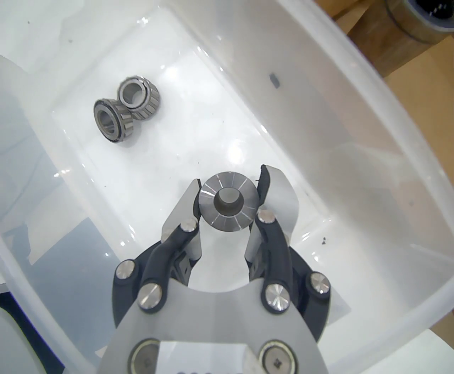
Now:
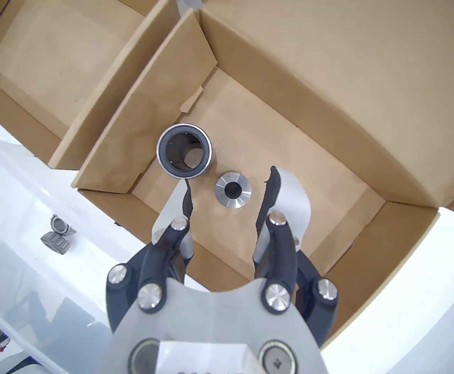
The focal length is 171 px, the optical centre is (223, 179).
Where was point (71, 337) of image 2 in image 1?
[65, 284]
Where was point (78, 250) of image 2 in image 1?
[137, 152]
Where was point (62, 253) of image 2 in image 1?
[117, 142]
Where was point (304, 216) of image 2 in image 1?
moved
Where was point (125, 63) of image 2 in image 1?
out of view
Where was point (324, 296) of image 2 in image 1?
on the gripper
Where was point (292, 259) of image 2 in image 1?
on the gripper
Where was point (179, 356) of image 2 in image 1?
on the gripper
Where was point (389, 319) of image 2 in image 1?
out of view
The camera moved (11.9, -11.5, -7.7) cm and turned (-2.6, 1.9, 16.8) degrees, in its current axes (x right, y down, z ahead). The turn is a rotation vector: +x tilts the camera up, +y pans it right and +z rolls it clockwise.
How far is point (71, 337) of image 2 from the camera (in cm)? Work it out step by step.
Match in image 1: (65, 284)
Lens distortion: too large to triangulate
Depth ≈ 25.8 cm
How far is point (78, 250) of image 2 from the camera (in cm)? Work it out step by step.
Match in image 1: (137, 152)
Lens distortion: too large to triangulate
Depth ≈ 24.3 cm
